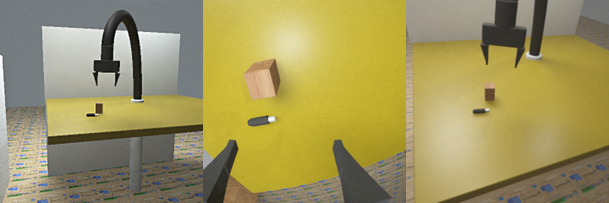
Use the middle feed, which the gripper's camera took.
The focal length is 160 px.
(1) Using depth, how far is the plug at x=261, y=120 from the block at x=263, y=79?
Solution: 10.4 centimeters
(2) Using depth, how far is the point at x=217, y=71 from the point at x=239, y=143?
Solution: 16.8 centimeters
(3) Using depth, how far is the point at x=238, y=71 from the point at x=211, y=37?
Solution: 7.5 centimeters
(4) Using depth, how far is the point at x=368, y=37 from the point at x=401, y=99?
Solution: 14.6 centimeters
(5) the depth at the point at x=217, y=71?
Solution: 24.0 centimeters
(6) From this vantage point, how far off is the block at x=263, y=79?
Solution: 19.4 centimeters
